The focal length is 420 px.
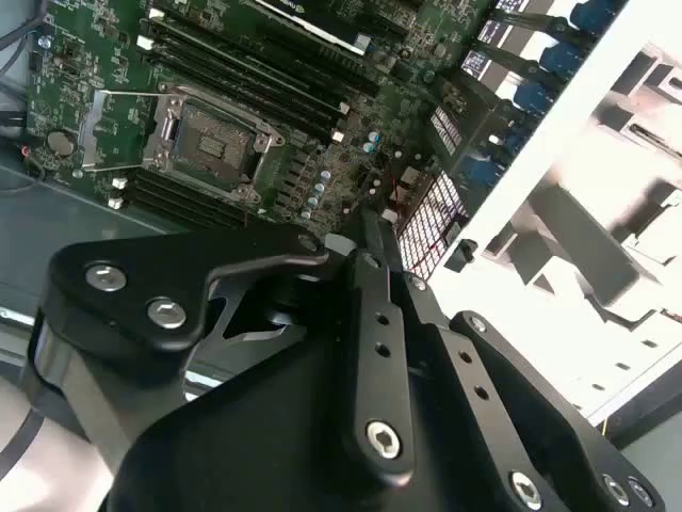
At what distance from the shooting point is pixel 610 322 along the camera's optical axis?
1.286ft

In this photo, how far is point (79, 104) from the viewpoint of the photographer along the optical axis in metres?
0.329

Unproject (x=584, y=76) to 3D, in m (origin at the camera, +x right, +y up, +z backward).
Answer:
(0.098, 0.071, -0.166)

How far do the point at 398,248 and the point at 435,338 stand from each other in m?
0.053

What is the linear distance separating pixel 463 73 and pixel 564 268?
224mm

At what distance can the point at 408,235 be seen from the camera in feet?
1.043

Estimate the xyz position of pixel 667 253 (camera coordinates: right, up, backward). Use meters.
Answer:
(0.296, 0.000, -0.376)

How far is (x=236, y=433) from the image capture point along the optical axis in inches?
2.39

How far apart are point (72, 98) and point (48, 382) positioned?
325mm

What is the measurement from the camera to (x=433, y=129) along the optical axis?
0.296m

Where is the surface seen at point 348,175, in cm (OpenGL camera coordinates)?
(0.8, 6.5, -35.2)

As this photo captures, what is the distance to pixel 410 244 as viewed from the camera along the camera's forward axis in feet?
0.981

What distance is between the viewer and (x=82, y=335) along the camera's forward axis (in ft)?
0.222

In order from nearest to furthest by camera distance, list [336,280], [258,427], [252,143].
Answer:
[258,427] → [336,280] → [252,143]

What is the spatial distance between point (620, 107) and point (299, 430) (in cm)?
37.3

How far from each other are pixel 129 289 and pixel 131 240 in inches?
0.58

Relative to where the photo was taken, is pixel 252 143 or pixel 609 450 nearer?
pixel 609 450

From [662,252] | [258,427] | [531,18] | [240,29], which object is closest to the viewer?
[258,427]

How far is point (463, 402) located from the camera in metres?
0.078

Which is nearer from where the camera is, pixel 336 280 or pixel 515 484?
pixel 515 484

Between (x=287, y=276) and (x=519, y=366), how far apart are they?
62mm

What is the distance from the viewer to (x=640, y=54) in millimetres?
283

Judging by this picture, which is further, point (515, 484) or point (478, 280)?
point (478, 280)
